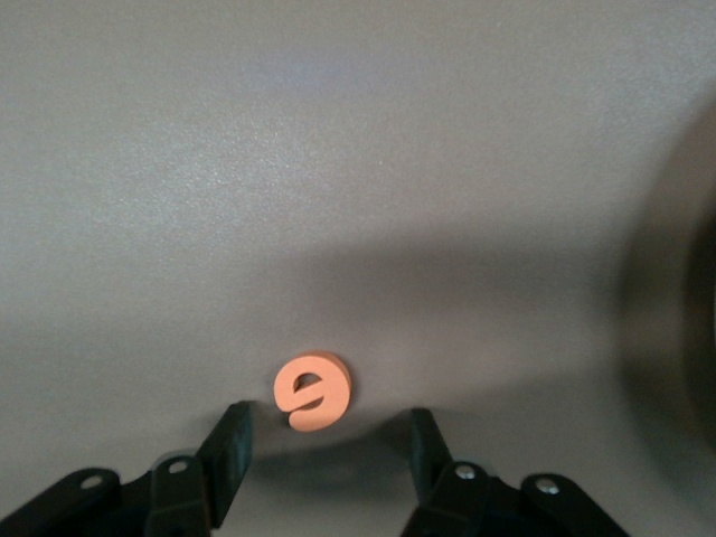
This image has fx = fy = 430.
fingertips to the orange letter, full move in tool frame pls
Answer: It needs 0.4 cm left, 1.7 cm up and 1.6 cm back.
